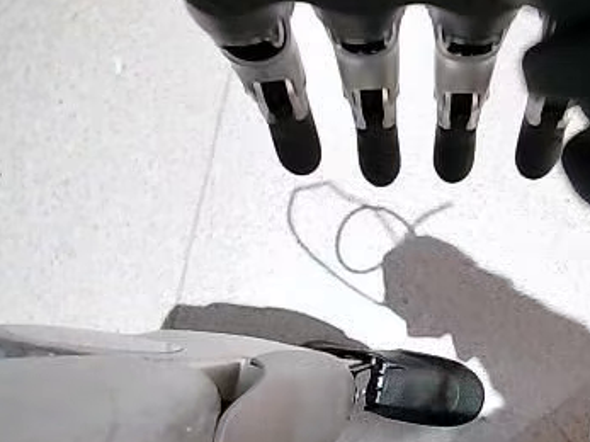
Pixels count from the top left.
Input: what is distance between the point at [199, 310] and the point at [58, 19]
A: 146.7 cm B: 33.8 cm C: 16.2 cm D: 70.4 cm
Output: B: 33.8 cm
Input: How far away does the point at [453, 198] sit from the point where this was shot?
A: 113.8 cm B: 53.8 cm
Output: B: 53.8 cm
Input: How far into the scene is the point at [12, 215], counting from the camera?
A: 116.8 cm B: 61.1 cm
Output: B: 61.1 cm
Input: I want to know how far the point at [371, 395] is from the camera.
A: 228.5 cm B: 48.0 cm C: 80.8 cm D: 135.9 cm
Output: B: 48.0 cm
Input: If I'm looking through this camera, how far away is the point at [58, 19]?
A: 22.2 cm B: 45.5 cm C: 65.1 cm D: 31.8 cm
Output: C: 65.1 cm
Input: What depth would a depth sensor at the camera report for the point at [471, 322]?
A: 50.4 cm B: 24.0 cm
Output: A: 50.4 cm
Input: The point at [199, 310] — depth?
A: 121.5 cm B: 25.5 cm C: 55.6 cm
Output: C: 55.6 cm
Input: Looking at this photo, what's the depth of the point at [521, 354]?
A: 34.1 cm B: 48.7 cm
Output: B: 48.7 cm
